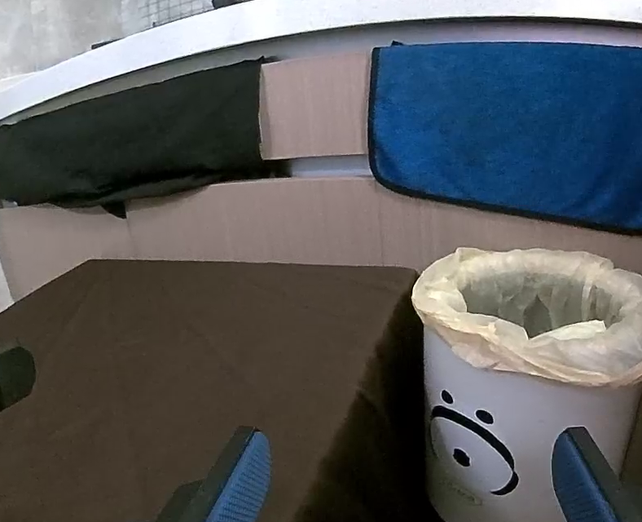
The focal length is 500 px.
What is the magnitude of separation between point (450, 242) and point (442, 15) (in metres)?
0.273

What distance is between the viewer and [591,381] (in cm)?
32.6

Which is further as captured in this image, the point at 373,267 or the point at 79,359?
the point at 373,267

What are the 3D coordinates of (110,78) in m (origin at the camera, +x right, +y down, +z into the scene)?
(-0.338, -0.284, 0.701)

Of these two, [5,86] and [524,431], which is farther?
[5,86]

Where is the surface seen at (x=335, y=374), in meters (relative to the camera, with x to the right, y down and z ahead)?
(0.011, 0.097, 0.424)

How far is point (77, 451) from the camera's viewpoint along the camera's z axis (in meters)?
0.353

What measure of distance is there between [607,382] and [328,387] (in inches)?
8.79

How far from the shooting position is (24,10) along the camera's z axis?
99.3 cm

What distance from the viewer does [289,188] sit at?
0.661m

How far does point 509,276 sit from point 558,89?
0.220m

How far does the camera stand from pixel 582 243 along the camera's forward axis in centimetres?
53.2

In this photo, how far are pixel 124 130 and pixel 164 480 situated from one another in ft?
1.822

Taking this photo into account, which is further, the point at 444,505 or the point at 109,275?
the point at 109,275

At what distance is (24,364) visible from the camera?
15.5 centimetres

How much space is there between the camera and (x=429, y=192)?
0.580 meters

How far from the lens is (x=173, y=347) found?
500mm
